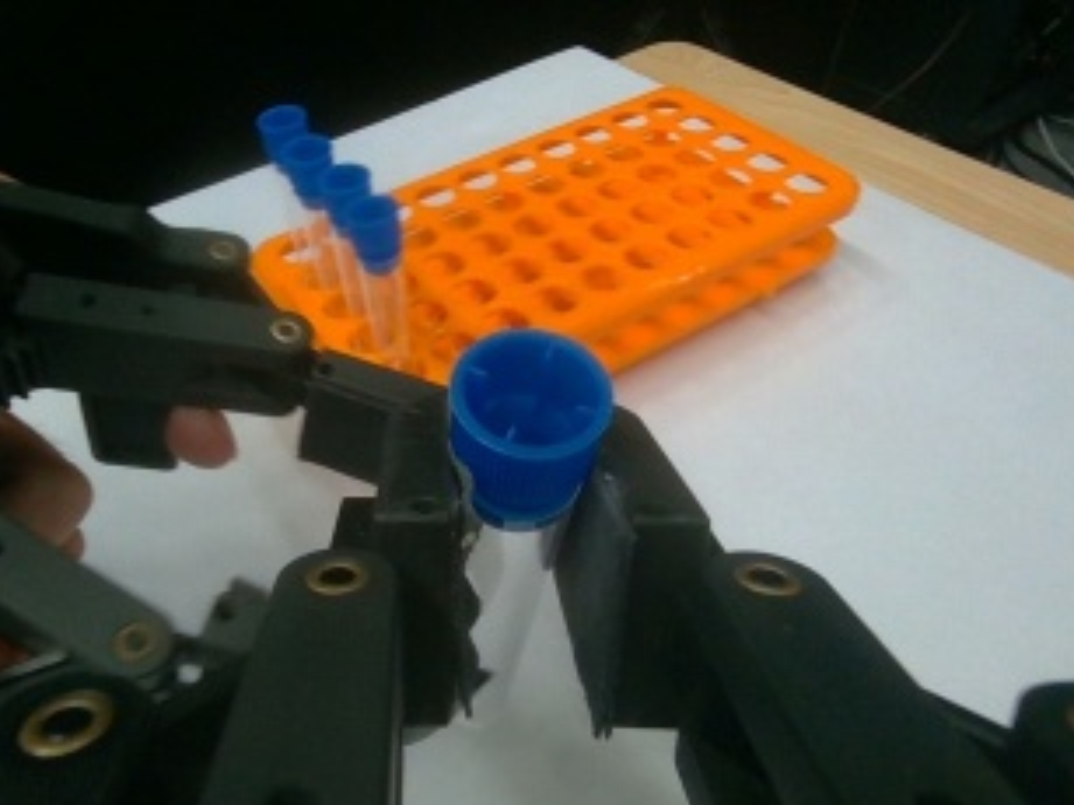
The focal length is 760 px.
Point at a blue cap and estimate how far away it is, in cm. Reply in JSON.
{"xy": [526, 421], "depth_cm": 9.5}
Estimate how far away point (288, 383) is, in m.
0.15
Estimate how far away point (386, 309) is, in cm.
24.1
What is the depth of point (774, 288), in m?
0.33
